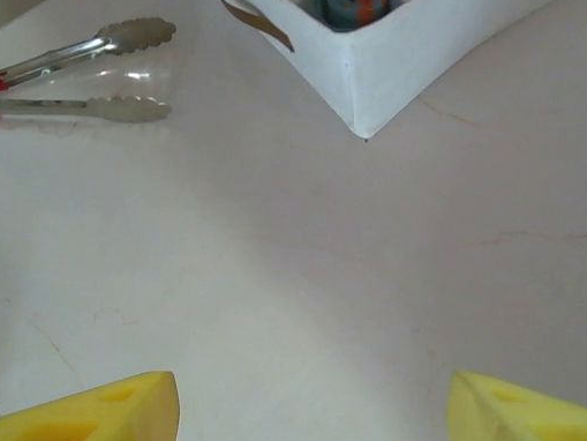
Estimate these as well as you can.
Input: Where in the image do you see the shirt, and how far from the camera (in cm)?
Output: Not in this picture.
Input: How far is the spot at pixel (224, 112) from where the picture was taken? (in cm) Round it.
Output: Around 42 centimetres.
